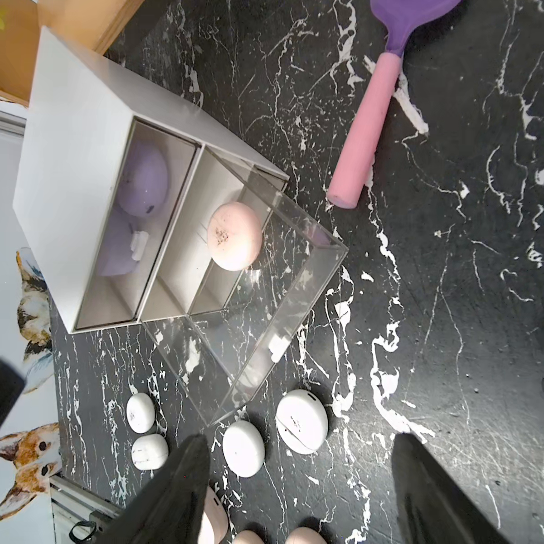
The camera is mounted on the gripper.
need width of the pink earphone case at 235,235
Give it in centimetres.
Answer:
About 4.2 cm, judging by the image.
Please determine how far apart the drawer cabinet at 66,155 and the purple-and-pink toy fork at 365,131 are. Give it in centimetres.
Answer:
Around 22.3 cm.
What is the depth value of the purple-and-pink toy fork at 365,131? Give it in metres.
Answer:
I'd say 0.225 m.
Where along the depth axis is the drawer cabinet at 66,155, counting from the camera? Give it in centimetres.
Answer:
Maybe 22.7 cm.
